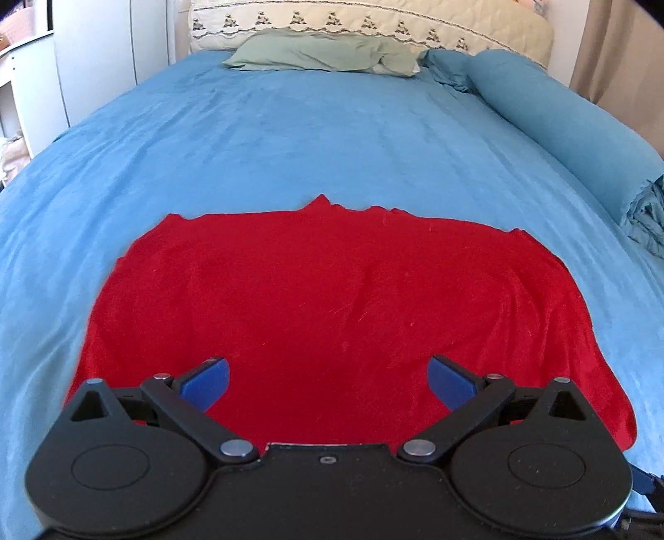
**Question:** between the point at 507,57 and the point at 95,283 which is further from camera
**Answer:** The point at 507,57.

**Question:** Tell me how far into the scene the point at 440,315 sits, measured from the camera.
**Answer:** 226 mm.

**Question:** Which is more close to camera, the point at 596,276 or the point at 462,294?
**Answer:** The point at 462,294.

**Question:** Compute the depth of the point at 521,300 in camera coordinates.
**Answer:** 239 mm.

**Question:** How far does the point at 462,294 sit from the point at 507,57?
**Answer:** 973 mm.

